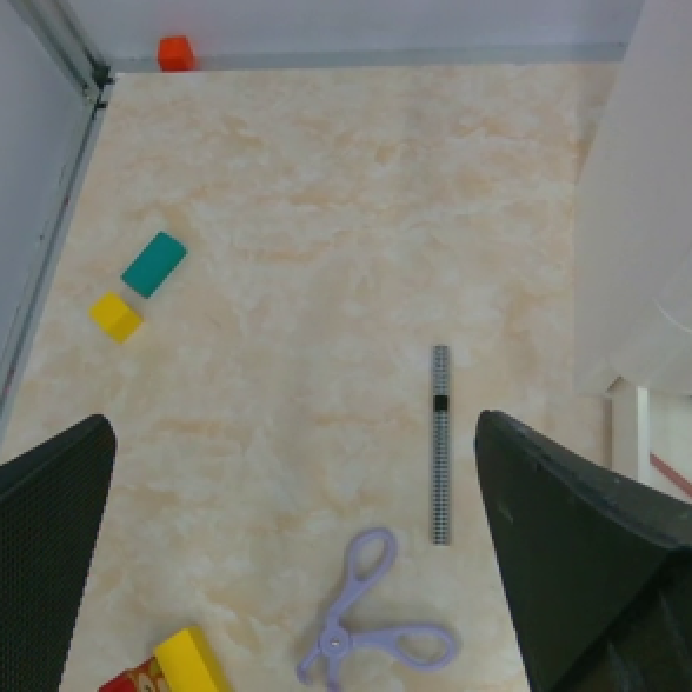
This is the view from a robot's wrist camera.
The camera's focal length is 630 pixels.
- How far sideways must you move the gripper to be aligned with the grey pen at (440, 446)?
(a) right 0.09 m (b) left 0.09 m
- a
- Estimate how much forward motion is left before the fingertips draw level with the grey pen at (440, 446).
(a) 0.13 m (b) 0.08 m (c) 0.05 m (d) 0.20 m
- a
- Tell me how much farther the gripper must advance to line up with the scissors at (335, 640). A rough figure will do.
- 0.02 m
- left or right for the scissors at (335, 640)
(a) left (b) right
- b
